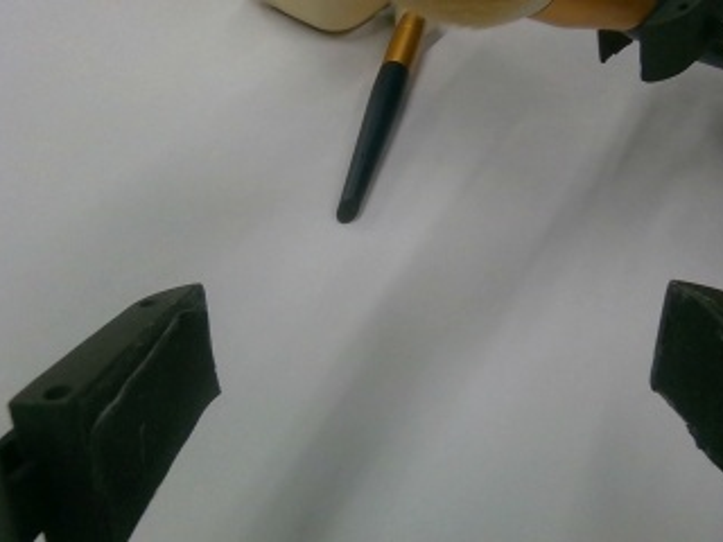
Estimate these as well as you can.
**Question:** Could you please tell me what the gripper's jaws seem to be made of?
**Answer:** They seem to be made of dark plastic.

**Question:** Between the spot at (376,125) and the spot at (190,326), what's the distance, in cm? No need to be exact. Tell me briefly.
**Answer:** ~17 centimetres

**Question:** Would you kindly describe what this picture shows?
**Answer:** The picture shows a pale, smooth surface with a slim dark-handled item with a gold-coloured section near the top, other partly visible objects along the upper edge, and the dark jaws of a gripper on either side.

**Question:** Is the spot at (360,400) farther from the camera than the spot at (394,80)? True or false?
**Answer:** False

**Question:** Tell me how far into the scene the spot at (376,125) sits, measured from the camera. In cm, please. No need to be exact. Tell me briefly.
**Answer:** Depth: 23 centimetres.

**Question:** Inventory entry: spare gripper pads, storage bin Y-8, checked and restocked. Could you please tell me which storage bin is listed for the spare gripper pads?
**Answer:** Bin Y-8

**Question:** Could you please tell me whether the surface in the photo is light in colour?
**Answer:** Yes, the surface is light in colour.

